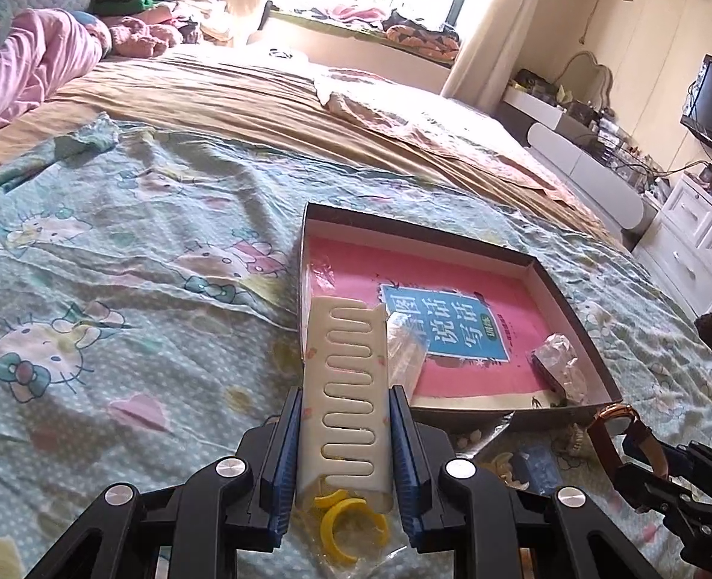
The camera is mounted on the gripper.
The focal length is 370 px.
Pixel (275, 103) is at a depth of 30.3 inches.
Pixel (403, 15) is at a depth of 90.9 inches.
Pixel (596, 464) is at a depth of 10.2 inches.
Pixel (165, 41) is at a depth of 44.9 inches.
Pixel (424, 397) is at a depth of 10.4 inches.
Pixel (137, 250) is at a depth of 11.4 inches.
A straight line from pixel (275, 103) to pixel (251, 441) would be 33.3 inches long.
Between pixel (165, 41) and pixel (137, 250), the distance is 56.8 inches.
